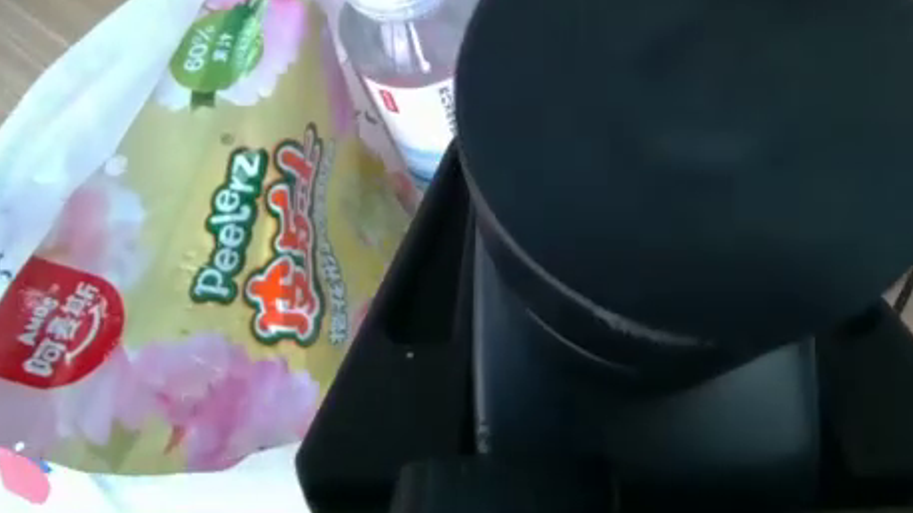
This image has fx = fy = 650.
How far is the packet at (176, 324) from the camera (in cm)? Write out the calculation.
True size: about 15.1 cm
Edge pixels: (78, 467), (345, 83)
Size in the image = sqrt((345 - 78)^2 + (467 - 83)^2) = 468 px
Distance from the camera = focal length * true size / size in the image = 650 * 15.1 / 468 = 21.0 cm
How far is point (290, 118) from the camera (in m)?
0.231
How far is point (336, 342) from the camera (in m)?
0.246
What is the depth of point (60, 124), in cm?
19.7
